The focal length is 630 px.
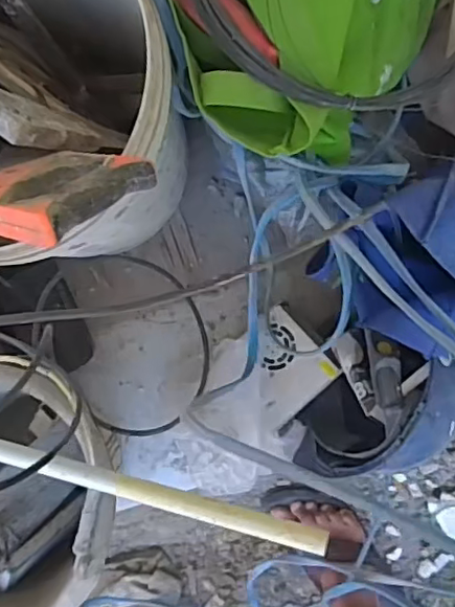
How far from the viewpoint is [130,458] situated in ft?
2.877

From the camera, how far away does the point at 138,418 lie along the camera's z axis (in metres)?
0.883

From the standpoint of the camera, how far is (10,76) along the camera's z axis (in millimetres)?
626

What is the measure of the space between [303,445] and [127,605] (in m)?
0.397

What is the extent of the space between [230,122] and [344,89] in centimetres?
10.5

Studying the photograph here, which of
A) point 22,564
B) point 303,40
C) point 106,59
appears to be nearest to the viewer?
point 303,40

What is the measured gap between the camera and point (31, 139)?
1.584 feet

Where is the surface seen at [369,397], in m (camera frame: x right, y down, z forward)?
(0.149, 0.098, 0.670)

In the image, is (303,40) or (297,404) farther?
(297,404)

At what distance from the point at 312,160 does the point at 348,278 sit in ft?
0.397

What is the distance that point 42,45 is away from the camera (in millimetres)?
638

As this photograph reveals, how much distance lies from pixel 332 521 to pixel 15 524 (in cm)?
43.9

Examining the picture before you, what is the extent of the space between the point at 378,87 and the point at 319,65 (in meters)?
0.107

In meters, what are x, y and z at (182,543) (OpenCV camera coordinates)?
(-0.070, 0.368, 0.975)

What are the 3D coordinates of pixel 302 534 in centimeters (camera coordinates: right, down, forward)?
(6.2, 19.2, 53.3)

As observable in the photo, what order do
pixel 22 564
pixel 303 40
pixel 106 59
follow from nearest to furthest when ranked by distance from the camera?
pixel 303 40, pixel 22 564, pixel 106 59

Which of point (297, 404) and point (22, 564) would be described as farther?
point (297, 404)

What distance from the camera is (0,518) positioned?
702 millimetres

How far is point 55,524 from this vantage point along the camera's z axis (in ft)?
2.440

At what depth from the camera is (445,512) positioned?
93.0 cm

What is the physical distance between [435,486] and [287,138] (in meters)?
0.607

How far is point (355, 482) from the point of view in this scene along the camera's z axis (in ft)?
3.061

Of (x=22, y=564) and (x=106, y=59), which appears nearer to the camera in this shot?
(x=22, y=564)
